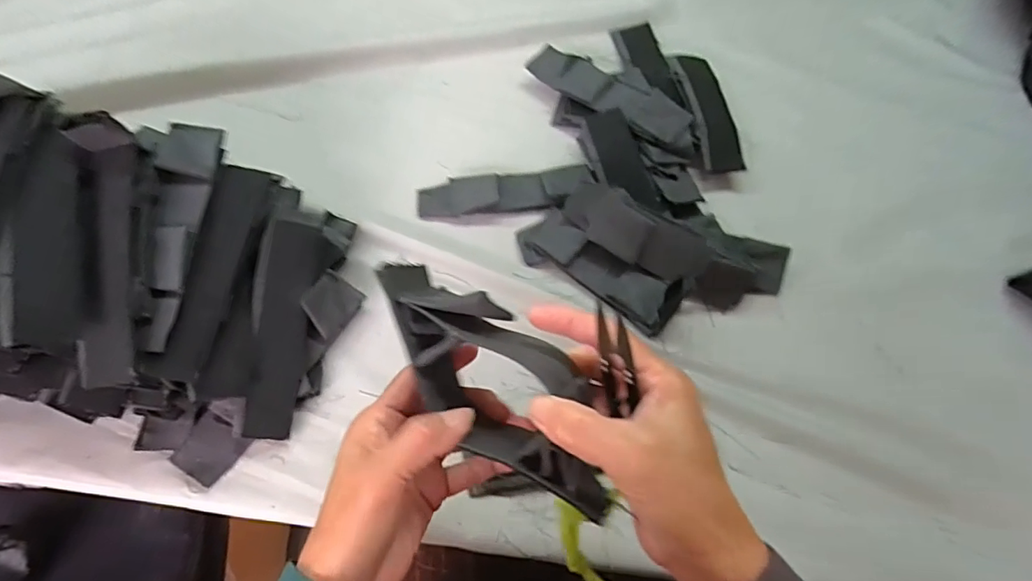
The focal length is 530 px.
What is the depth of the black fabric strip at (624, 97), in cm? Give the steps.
Edges: (536, 54), (694, 139)
Physical size ≈ 19.6 cm
Apparent size = √((694 − 536)² + (139 − 54)²) = 179 px
Distance = focal length × physical size / apparent size = 530 × 19.6 / 179 = 58.0 cm
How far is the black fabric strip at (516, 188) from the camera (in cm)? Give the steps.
Edges: (417, 199), (590, 180)
Physical size ≈ 18.1 cm
Apparent size = √((590 − 417)² + (199 − 180)²) = 174 px
Distance = focal length × physical size / apparent size = 530 × 18.1 / 174 = 55.1 cm
